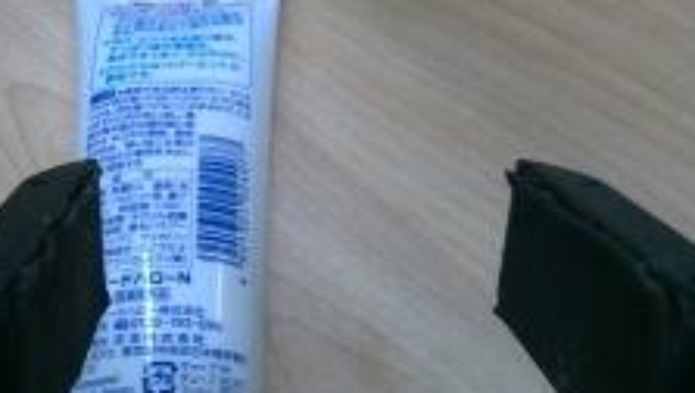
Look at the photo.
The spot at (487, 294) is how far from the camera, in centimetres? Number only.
18
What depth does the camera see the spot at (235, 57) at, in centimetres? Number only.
17
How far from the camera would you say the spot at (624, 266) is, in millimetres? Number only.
78
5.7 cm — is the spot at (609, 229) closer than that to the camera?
No
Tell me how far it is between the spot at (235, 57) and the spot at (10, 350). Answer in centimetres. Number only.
12
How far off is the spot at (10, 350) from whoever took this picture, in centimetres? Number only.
6
